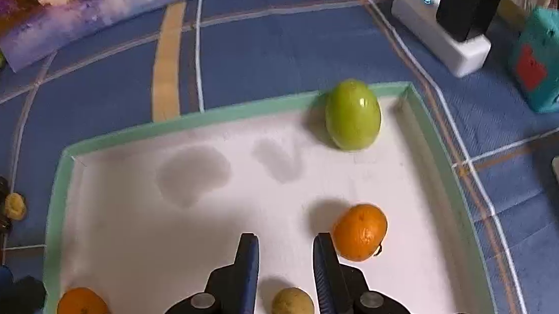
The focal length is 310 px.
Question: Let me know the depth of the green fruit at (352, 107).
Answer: 19.0 centimetres.

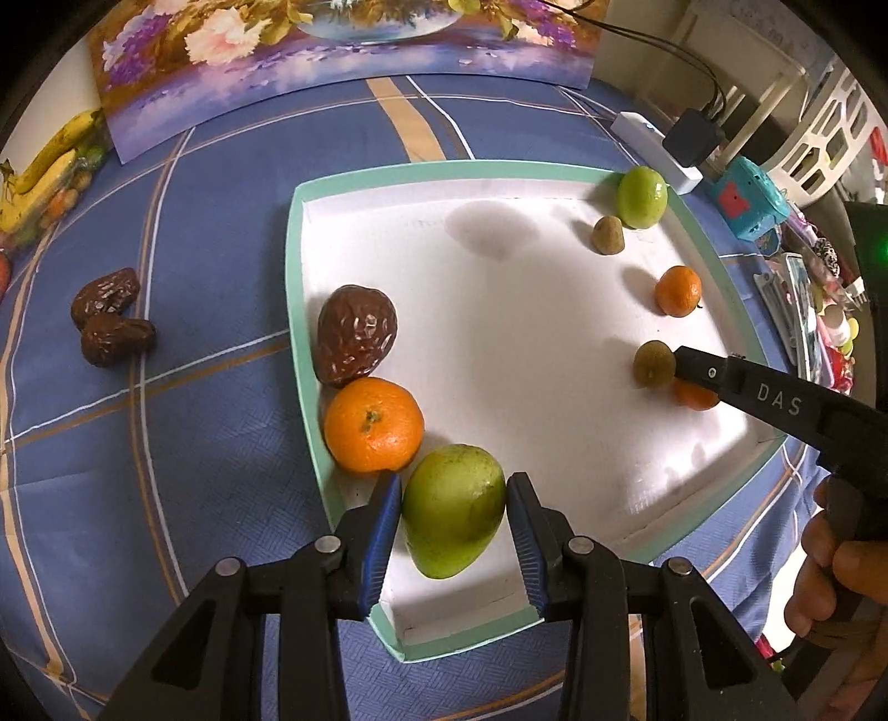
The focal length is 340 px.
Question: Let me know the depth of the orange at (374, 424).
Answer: 11.7 centimetres.

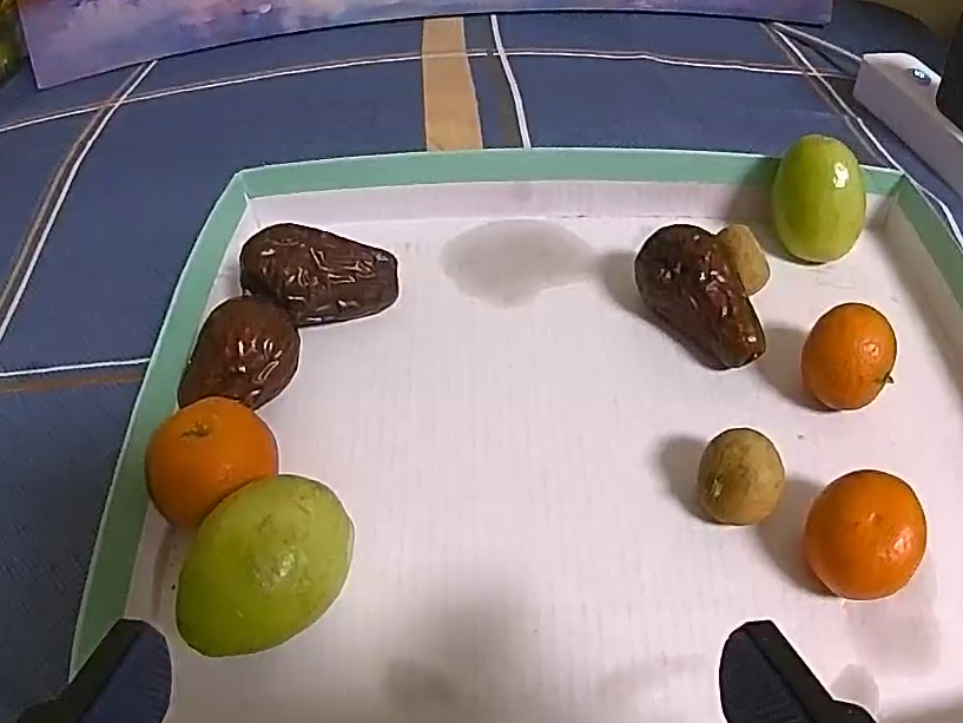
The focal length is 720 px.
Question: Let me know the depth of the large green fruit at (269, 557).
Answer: 16.8 centimetres.

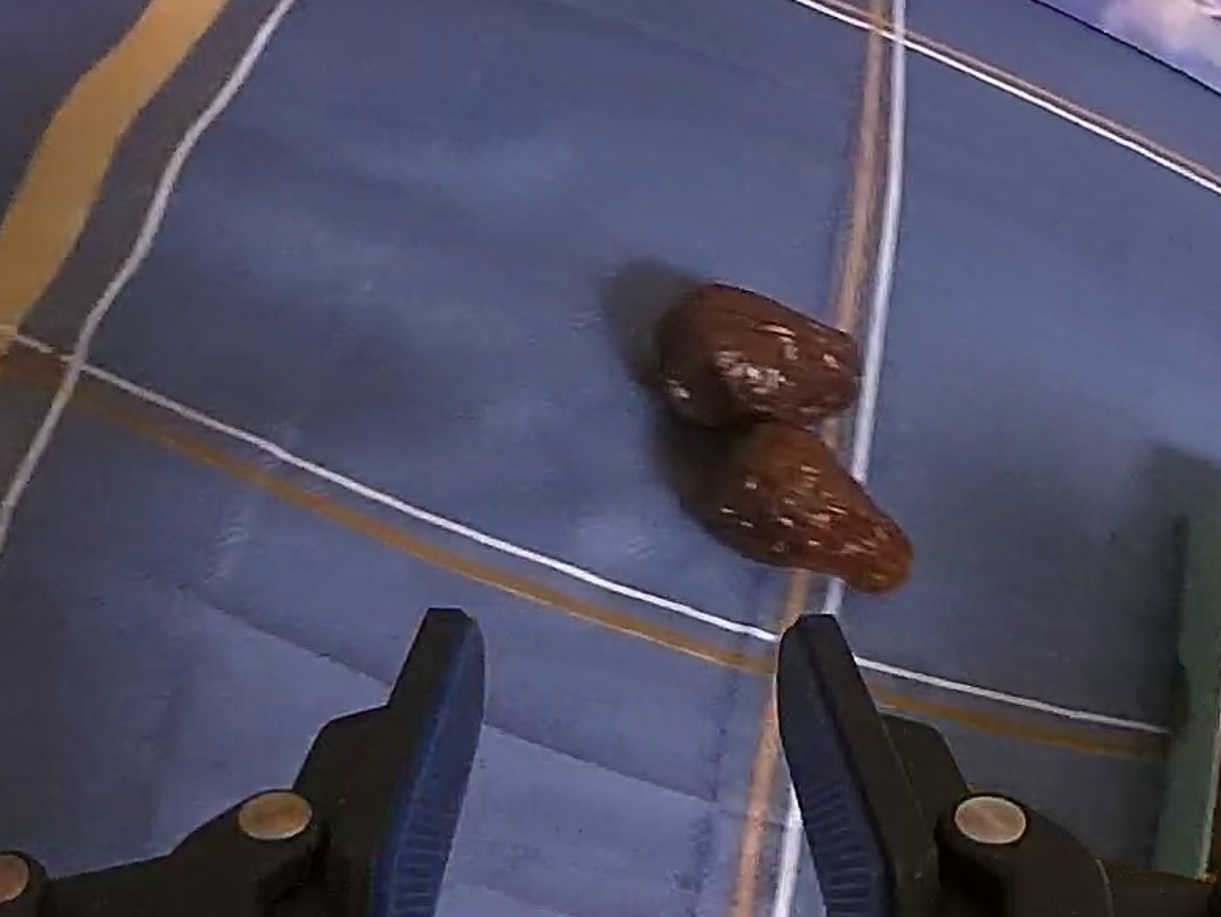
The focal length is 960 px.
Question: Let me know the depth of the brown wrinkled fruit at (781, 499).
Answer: 21.0 centimetres.

